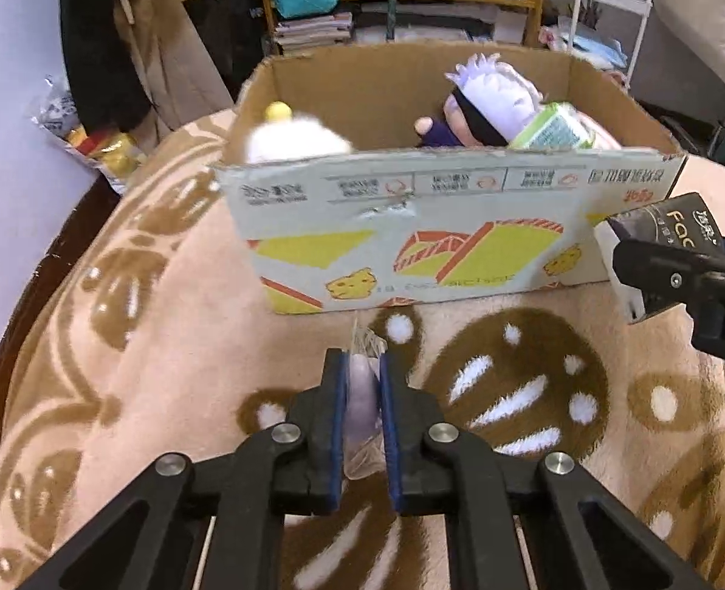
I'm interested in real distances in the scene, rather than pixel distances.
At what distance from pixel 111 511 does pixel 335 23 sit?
38.24 inches

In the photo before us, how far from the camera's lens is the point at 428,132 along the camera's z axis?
0.24 m

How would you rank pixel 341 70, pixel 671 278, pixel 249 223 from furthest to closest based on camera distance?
pixel 341 70 → pixel 249 223 → pixel 671 278

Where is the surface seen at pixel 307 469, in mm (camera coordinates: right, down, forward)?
(-11, 36, 72)

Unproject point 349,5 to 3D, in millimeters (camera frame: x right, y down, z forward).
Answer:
(-34, -718, 733)

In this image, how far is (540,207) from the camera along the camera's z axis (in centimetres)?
16.3

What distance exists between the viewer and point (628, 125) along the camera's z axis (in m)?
0.18

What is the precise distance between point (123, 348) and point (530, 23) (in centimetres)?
106.2

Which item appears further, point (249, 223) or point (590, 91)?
point (590, 91)

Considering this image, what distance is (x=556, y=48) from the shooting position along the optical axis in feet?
2.15

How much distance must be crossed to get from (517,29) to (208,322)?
1026 millimetres

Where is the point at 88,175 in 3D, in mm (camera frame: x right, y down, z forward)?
(-862, -353, 899)

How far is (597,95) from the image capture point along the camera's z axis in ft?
0.67

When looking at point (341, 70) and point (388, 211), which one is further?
point (341, 70)

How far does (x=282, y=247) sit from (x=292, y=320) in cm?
6.7

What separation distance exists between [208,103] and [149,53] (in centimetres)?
22.6

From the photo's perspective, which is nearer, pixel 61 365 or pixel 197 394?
pixel 197 394

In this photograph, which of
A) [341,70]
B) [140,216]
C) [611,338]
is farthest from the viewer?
[140,216]

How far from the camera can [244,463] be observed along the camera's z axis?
6.7 centimetres

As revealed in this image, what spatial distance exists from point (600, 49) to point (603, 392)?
87.8 cm

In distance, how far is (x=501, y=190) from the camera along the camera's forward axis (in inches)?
6.02

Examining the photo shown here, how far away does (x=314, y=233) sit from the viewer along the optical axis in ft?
0.55

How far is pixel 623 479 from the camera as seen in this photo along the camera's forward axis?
163 mm
